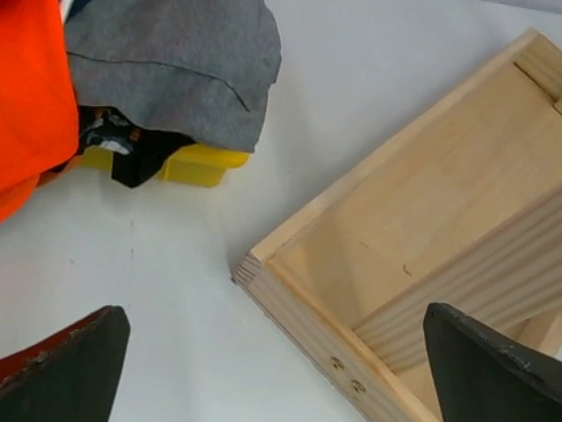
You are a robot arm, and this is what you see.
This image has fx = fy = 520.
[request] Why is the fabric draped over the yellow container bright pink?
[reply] It's grey, not pink.
[request] Would you say the point at (171, 40) or the yellow bin at (194, 165) is farther from the camera? Answer in a sentence.
[reply] The yellow bin lies farther out.
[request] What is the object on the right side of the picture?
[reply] A wooden box with a divider.
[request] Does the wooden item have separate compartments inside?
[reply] Yes, it does.
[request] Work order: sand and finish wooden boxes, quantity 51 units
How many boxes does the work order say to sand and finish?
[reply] The work order calls for 51 units.
